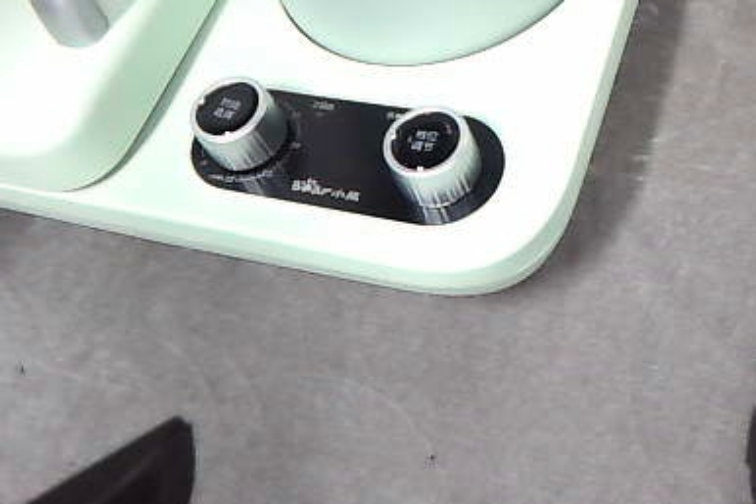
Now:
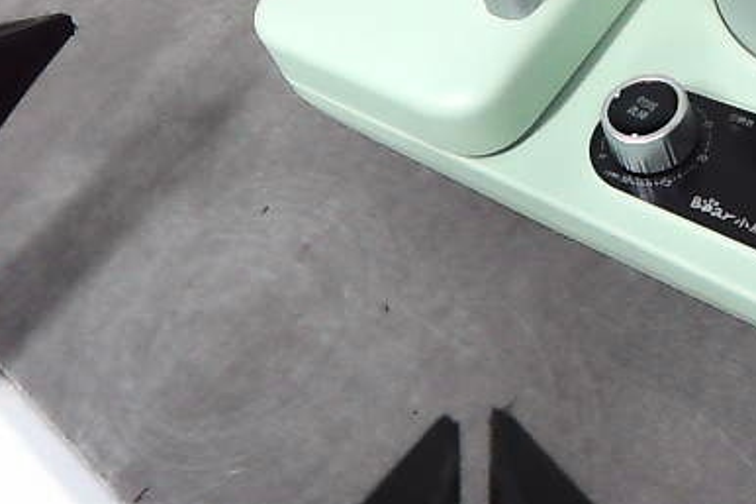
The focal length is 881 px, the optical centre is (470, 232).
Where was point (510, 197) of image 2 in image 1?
[131, 224]
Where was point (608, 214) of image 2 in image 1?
[224, 216]
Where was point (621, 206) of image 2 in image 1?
[234, 206]
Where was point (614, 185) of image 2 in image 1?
[221, 186]
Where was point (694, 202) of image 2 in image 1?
[294, 186]
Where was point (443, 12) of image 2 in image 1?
[12, 52]
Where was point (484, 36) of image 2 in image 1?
[59, 67]
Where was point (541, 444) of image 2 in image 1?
[207, 452]
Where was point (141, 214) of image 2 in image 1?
out of view
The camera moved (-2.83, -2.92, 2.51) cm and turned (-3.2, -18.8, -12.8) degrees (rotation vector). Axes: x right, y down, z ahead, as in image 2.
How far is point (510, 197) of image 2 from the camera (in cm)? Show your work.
In image 1: (131, 224)
Lens distortion: small
Without the rotation = (131, 224) rotated by (3.2, 18.8, 12.8) degrees = (447, 138)
Shift in x = 447 − 510 = -63 px
Pixels from centre = 447 − 470 = -23 px
Depth = (focal length × move right − pixels from centre × move ahead) ÷ shift = (881 × (-2.83) − (-23) × 2.51) ÷ (-63) = (-2493.23 − (-57.73)) ÷ (-63) = -2435.5 ÷ (-63) = 38.7 cm
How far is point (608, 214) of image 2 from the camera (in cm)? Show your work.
In image 1: (224, 216)
Lens distortion: small
Without the rotation = (224, 216) rotated by (3.2, 18.8, 12.8) degrees = (531, 147)
Shift in x = 531 − 608 = -77 px
Pixels from centre = 531 − 470 = 61 px
Depth = (focal length × move right − pixels from centre × move ahead) ÷ shift = (881 × (-2.83) − 61 × 2.51) ÷ (-77) = (-2493.23 − 153.11) ÷ (-77) = -2646.34 ÷ (-77) = 34.4 cm
